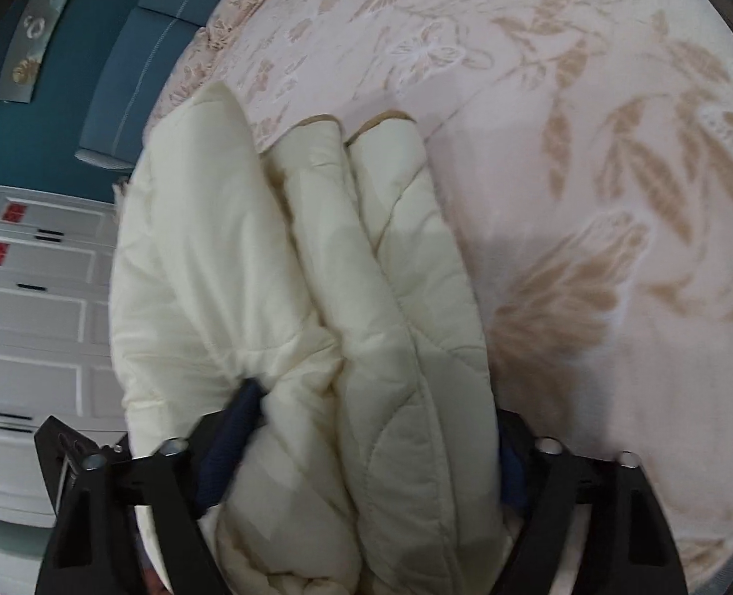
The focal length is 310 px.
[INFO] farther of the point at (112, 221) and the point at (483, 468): the point at (112, 221)
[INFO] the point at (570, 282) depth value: 9.0 centimeters
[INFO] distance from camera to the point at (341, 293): 9.9 centimeters
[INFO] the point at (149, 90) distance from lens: 104.6 centimeters
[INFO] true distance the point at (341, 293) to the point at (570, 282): 7.9 centimeters
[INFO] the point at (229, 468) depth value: 7.7 centimeters
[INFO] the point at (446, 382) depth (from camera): 9.2 centimeters
